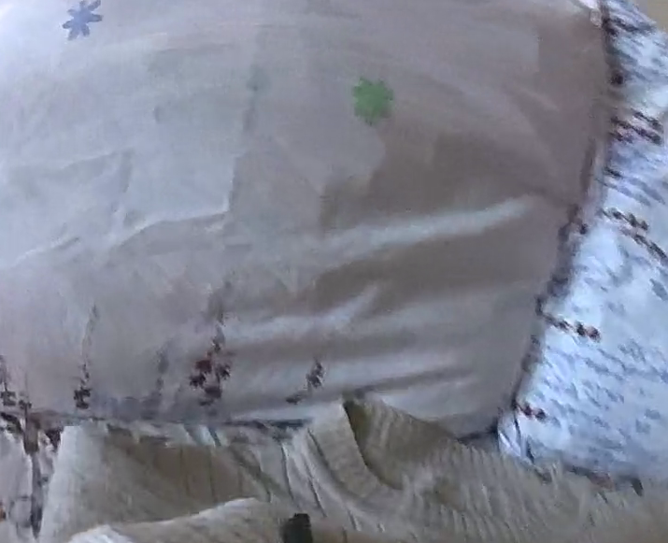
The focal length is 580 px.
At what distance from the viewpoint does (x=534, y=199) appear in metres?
0.35

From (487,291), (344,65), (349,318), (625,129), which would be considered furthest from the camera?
(625,129)

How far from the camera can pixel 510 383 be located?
381 millimetres

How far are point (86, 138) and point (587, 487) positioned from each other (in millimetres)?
380

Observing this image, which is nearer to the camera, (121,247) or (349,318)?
(121,247)

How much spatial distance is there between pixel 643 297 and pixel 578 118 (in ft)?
0.44

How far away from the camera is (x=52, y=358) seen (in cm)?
24.1

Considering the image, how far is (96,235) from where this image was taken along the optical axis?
229mm

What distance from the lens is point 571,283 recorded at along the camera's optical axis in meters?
0.39

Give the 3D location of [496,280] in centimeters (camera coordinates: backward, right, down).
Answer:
(-34.4, 9.9, 0.3)

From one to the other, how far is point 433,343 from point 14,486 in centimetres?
23.6

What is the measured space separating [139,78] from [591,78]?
29.7cm

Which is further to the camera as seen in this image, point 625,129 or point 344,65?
point 625,129

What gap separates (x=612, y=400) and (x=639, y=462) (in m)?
0.07

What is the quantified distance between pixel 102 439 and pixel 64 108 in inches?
5.88

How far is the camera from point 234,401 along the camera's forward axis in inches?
11.59

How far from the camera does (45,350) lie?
23.8cm

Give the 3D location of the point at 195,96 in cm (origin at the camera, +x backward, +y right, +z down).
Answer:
(-23.4, -5.6, -7.6)

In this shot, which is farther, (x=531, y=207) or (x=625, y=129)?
(x=625, y=129)

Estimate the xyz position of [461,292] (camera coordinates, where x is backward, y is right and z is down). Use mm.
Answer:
(-328, 73, 11)

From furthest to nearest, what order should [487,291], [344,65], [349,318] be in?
[487,291] → [349,318] → [344,65]

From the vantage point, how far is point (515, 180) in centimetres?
33.1

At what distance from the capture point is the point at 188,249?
245mm
